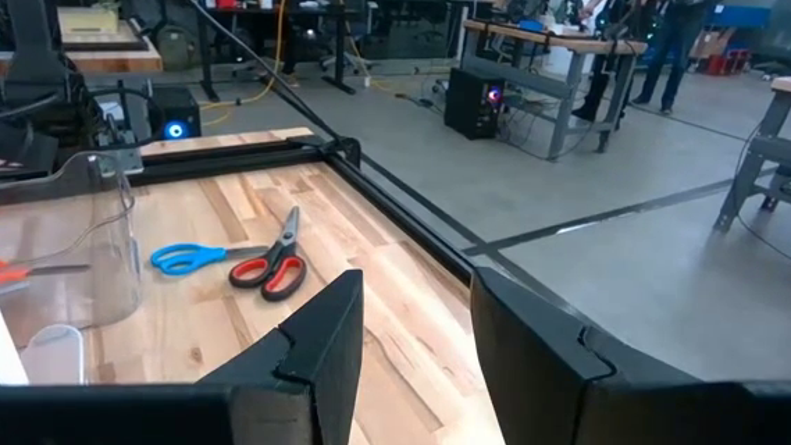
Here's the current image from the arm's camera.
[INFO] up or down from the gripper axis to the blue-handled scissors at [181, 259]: Down.
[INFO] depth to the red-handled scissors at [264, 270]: 47.8 centimeters.
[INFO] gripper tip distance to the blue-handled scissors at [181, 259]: 45.0 centimeters.
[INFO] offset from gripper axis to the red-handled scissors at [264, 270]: Left: 13.7 centimeters; down: 16.3 centimeters.
